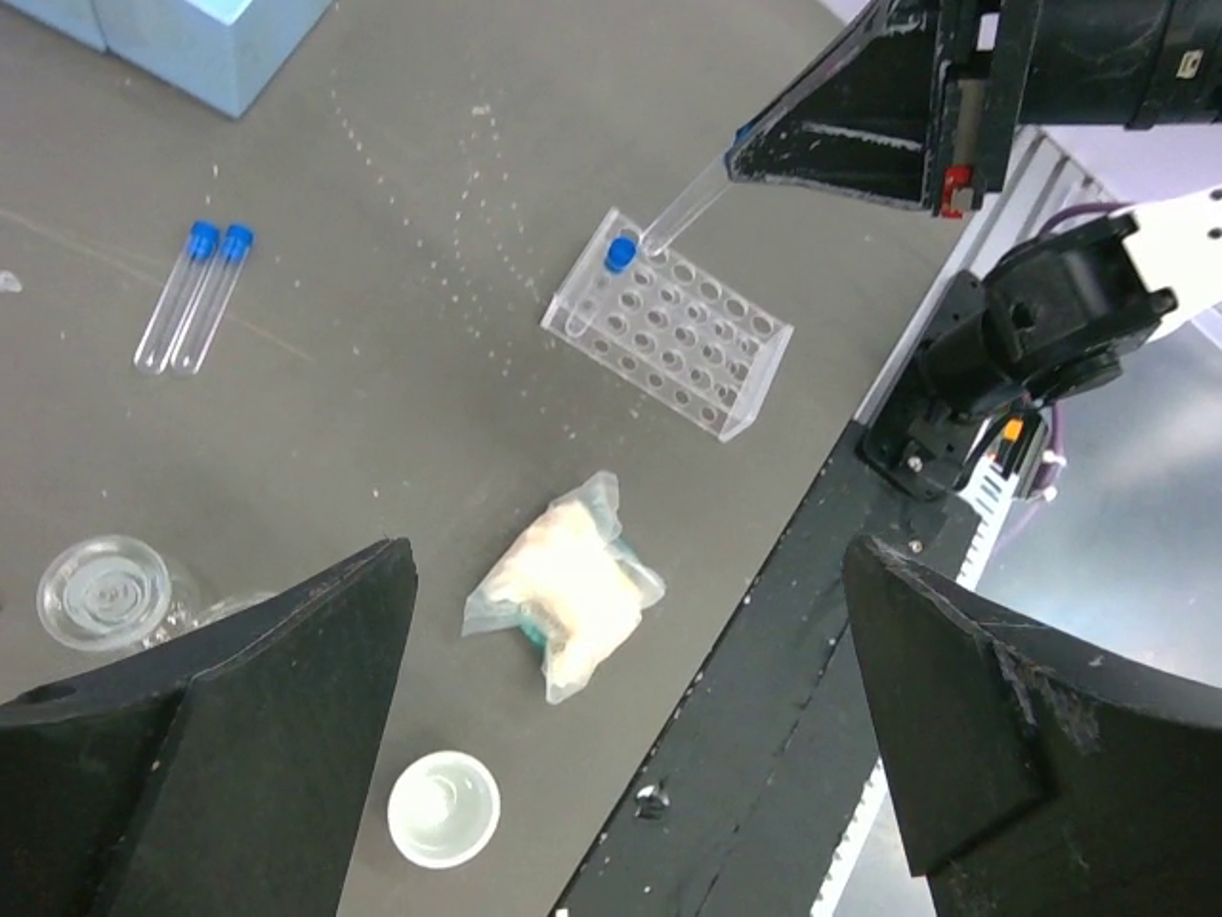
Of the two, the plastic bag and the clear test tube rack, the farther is the clear test tube rack.
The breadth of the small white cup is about 0.046 m.
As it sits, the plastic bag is 0.036 m tall.
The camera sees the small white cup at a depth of 0.319 m.
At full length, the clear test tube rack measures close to 0.142 m.
